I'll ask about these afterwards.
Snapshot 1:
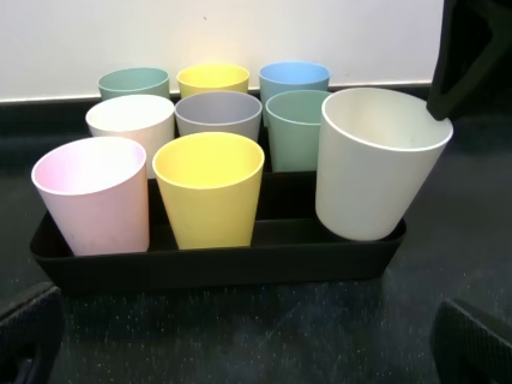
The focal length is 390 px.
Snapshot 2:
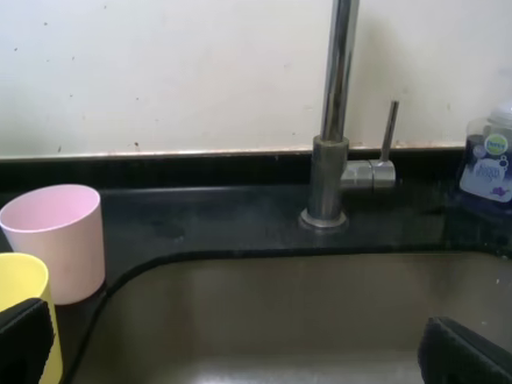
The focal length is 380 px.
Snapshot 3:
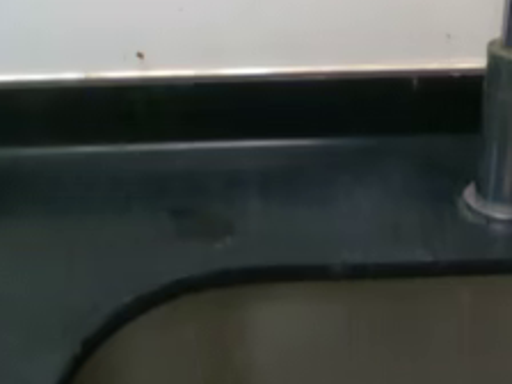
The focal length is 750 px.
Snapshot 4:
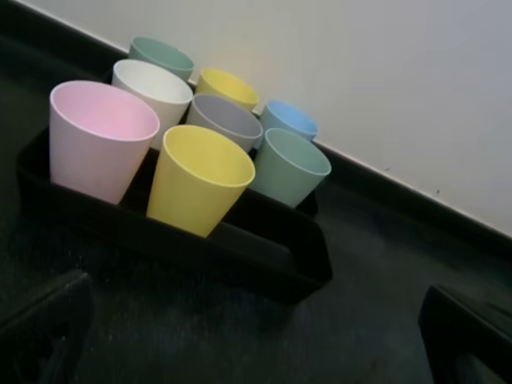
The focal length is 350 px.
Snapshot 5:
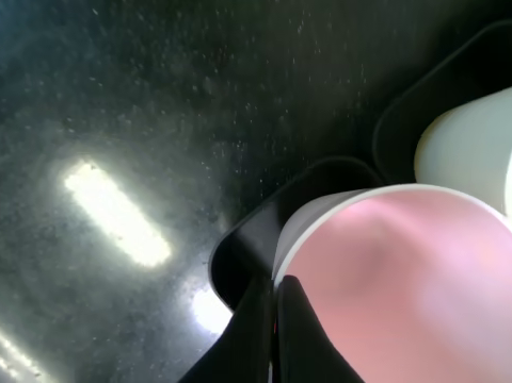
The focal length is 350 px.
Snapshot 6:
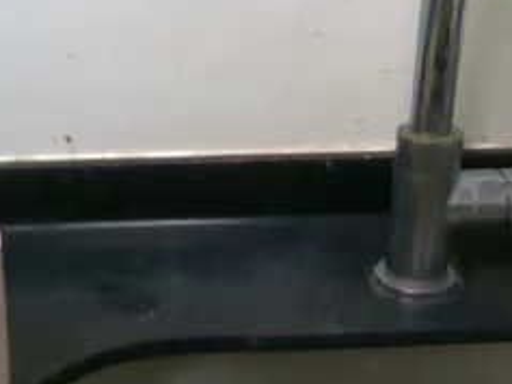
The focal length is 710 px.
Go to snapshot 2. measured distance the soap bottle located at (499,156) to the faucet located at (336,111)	20 centimeters
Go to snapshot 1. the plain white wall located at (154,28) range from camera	46 centimeters
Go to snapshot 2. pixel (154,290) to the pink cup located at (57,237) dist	12 centimeters
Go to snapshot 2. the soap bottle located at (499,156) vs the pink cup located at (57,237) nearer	the pink cup
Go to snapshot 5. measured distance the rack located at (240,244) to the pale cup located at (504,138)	13 centimeters
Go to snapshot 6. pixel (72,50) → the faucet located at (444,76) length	24 centimeters
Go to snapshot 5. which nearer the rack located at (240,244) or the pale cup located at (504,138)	the pale cup
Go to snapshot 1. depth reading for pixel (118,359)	24 centimeters
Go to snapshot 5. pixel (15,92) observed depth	18 centimeters
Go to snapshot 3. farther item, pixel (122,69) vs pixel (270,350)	pixel (122,69)
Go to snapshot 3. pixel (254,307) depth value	38 centimeters
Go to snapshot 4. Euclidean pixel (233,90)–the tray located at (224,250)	26 centimeters
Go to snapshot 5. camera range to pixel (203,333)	20 centimeters
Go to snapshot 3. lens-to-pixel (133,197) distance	46 centimeters
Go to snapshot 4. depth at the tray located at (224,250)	27 centimeters
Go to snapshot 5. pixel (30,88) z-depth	18 centimeters
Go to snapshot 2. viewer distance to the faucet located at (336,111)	37 centimeters
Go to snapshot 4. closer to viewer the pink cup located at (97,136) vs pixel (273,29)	the pink cup located at (97,136)
